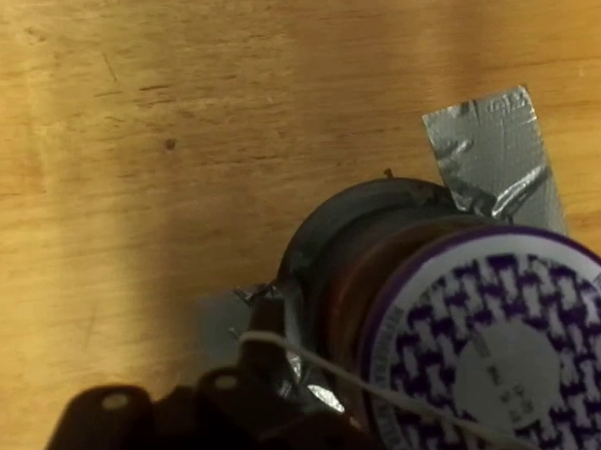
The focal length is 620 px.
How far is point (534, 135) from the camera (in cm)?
26.8
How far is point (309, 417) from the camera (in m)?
0.10
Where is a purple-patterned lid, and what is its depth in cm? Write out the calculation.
Position in the image: (506, 337)
Edges: (483, 424), (559, 235)
Span in pixels = sqrt((559 - 483)**2 + (424 - 235)**2) = 204 px
True span ~ 4.5 cm
Depth = focal length * true span / span in pixels = 620 * 4.5 / 204 = 13.7 cm
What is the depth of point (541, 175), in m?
0.27
